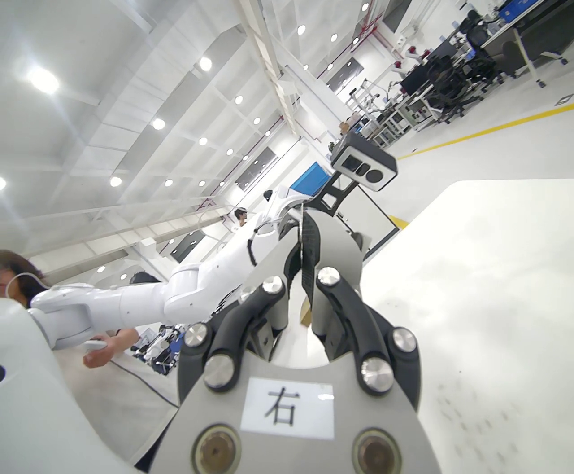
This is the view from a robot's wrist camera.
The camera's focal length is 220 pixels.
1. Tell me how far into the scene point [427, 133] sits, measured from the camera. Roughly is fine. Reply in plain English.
Relative to the camera, point [427, 133] sits at a depth of 14 feet.
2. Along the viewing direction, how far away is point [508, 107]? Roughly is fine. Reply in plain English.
Seen from the camera, point [508, 107] lies at a depth of 7 feet.
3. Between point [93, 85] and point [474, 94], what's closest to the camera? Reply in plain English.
Comparing how far point [93, 85] and point [474, 94] are from the camera, the nearer is point [93, 85].
